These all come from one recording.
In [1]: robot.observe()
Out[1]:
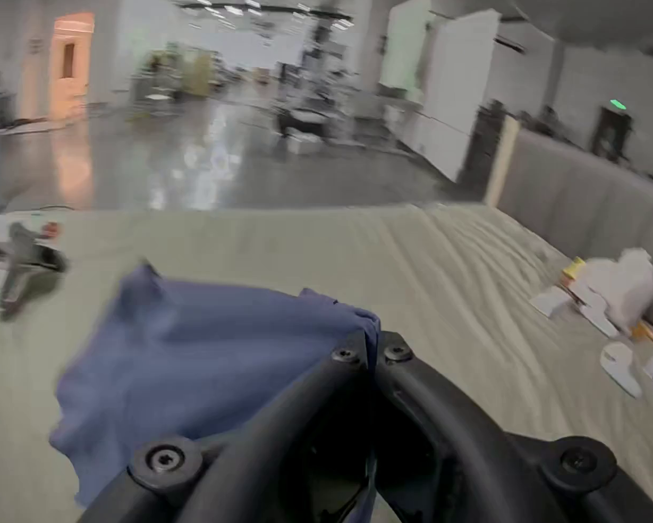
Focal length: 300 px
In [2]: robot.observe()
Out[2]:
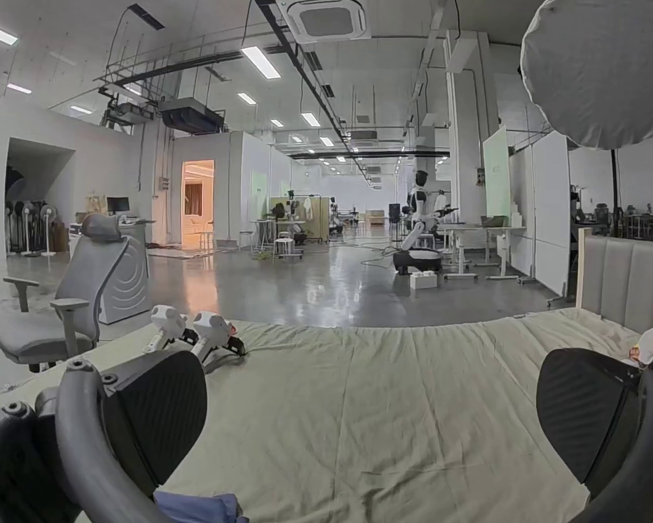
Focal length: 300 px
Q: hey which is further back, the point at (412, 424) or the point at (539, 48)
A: the point at (539, 48)
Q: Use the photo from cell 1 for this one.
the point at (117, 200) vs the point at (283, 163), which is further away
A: the point at (283, 163)
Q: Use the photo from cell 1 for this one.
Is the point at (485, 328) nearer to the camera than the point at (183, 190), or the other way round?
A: the point at (485, 328)
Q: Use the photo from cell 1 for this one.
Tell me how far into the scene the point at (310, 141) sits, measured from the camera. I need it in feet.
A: 10.5 ft
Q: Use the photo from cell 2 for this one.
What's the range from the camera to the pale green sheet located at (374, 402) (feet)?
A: 2.4 ft
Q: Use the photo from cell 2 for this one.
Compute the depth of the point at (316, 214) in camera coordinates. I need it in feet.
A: 24.8 ft
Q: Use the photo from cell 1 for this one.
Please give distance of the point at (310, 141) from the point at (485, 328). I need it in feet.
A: 10.1 ft
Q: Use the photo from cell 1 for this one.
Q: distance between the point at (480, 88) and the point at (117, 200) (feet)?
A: 10.8 ft
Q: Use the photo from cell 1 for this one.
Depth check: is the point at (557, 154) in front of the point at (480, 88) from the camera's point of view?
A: yes
